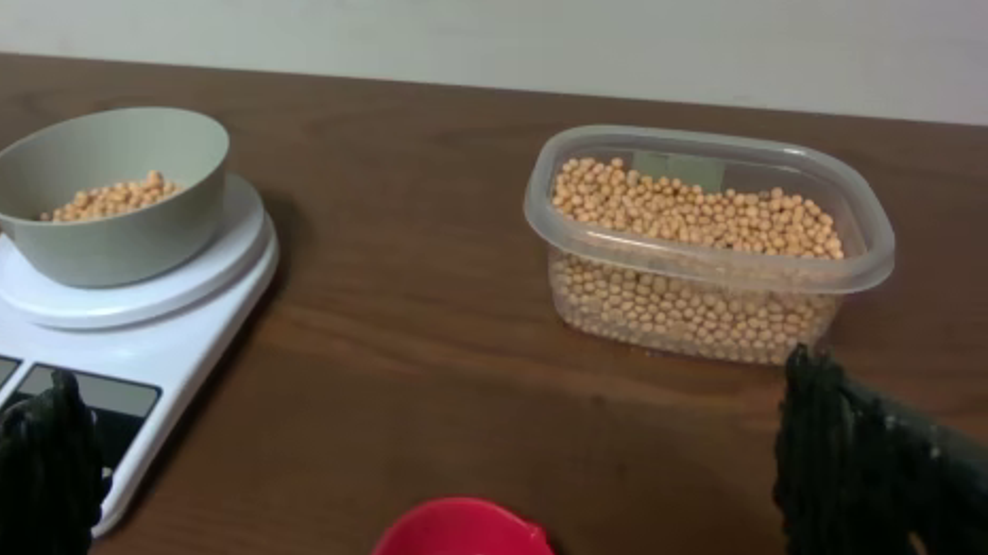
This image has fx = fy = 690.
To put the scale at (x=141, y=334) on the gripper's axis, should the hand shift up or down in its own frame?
down

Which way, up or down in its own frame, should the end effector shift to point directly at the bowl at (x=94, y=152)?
down

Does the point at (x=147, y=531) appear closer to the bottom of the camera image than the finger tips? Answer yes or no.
yes

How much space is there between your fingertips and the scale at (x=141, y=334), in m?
0.27m

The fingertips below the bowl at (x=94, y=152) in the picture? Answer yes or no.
yes

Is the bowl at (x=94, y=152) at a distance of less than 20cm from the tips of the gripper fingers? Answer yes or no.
no

